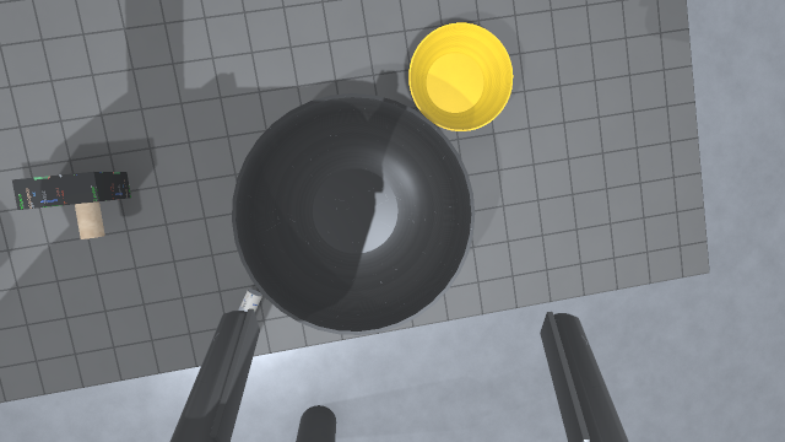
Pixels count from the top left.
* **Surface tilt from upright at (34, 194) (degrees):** 90
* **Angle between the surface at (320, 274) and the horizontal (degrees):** 35
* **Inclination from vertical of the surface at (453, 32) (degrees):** 33
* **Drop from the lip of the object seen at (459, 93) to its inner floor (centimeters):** 2.5
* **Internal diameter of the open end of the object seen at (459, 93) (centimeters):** 8.8
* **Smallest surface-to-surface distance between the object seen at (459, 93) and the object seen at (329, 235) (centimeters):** 1.3
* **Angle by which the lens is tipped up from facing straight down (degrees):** 7
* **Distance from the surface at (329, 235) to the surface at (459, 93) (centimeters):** 17.5
